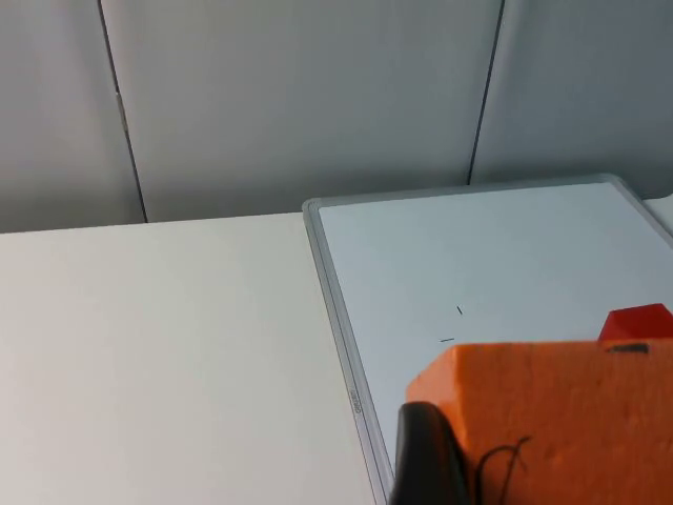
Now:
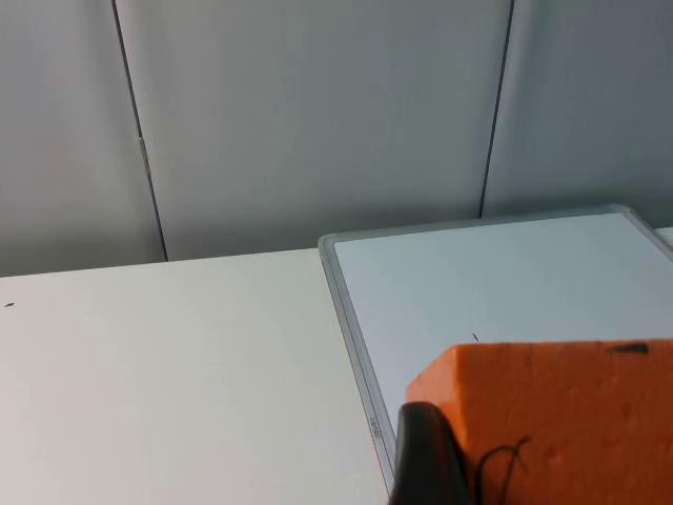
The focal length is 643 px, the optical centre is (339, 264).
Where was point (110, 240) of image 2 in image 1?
[87, 198]
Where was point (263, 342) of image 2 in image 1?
[244, 311]
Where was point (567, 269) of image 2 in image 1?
[554, 241]
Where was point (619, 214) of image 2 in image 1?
[609, 183]
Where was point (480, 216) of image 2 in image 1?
[468, 182]
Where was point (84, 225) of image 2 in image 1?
[59, 183]
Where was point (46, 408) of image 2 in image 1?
[20, 375]
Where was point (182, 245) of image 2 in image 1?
[162, 205]
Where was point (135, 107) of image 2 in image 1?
[111, 61]
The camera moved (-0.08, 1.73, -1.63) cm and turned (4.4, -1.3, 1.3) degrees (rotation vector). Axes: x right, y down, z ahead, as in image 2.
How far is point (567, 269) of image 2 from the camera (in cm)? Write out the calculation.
Match in image 1: (554, 241)
Lens distortion: small
With the camera's turn undone = (554, 241) rotated by (-4.4, 1.3, -1.3) degrees = (570, 285)
Parallax in y = 285 - 269 = 16 px
Pixels from centre = 285 - 264 = 21 px
Depth = (focal length * move down - pixels from centre * move ahead) / parallax = (643 * 1.73 - 21 * (-1.63)) / 16 = (1112.39 - (-34.23)) / 16 = 1146.62 / 16 = 71.7 cm
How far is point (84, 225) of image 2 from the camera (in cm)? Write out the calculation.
Match in image 1: (59, 183)
Lens distortion: small
With the camera's turn undone = (59, 183) rotated by (-4.4, 1.3, -1.3) degrees = (77, 239)
Parallax in y = 239 - 225 = 14 px
Pixels from centre = 239 - 264 = -25 px
Depth = (focal length * move down - pixels from centre * move ahead) / parallax = (643 * 1.73 - (-25) * (-1.63)) / 14 = (1112.39 - 40.75) / 14 = 1071.64 / 14 = 76.5 cm
